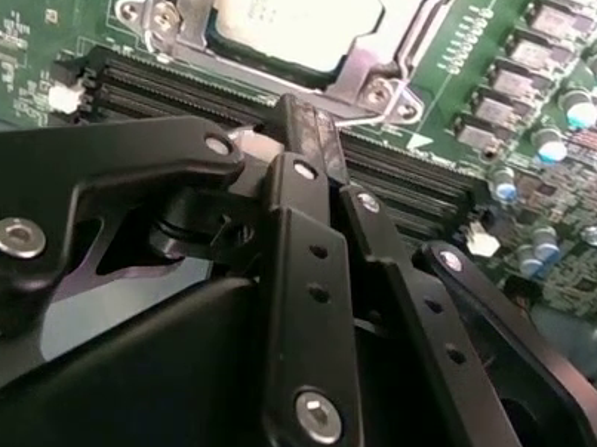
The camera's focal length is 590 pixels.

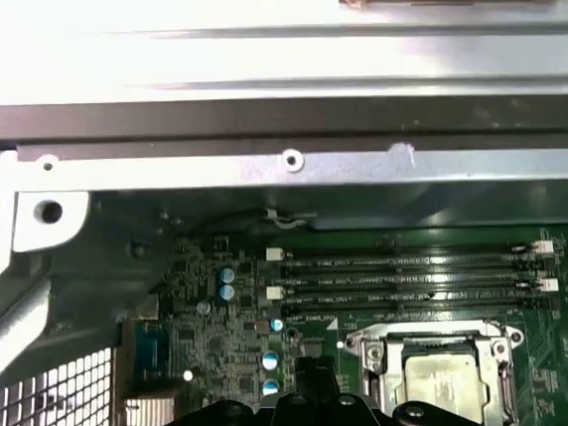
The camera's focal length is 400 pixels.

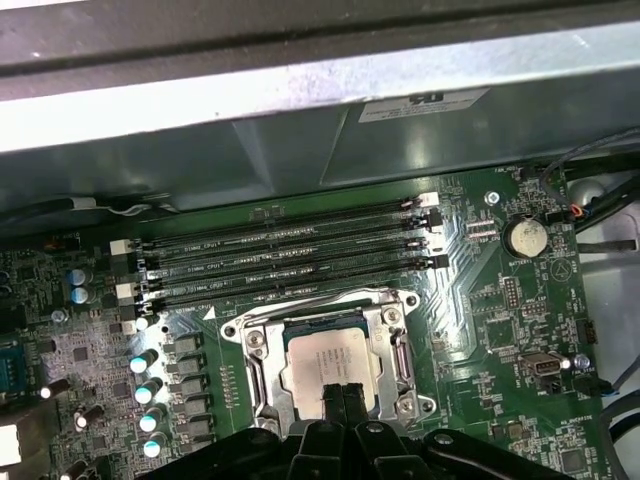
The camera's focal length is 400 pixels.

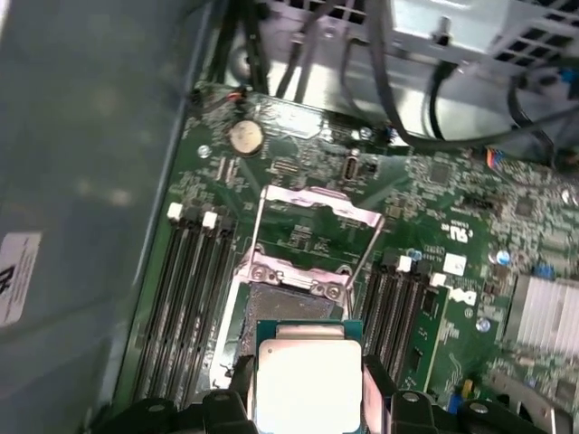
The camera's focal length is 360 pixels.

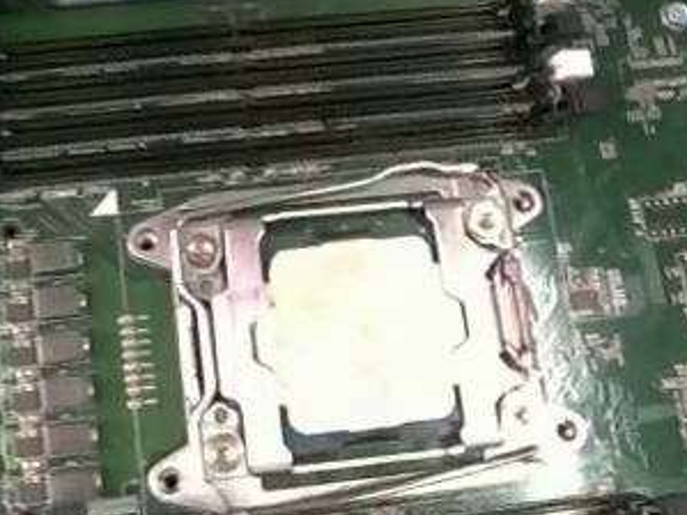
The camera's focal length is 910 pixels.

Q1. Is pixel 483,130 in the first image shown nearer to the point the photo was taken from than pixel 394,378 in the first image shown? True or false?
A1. False

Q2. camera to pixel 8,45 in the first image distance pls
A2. ~19.1cm

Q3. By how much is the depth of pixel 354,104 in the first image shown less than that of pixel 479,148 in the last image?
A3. 5.0cm

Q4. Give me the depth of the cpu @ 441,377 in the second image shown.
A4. ~20.9cm

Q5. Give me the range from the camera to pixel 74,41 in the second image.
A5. ~26.5cm

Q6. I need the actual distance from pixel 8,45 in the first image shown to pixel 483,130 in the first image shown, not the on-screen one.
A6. ~16.2cm

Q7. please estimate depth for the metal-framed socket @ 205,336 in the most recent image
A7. ~21.2cm

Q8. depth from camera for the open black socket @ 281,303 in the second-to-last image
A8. ~21.8cm

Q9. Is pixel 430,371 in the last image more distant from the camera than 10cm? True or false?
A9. True

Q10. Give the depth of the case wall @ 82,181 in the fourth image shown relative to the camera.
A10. ~13.5cm

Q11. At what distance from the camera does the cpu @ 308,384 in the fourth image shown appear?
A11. ~14.6cm

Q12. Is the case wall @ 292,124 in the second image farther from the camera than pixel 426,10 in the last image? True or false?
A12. False

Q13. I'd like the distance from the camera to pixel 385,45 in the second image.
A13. ~27.2cm

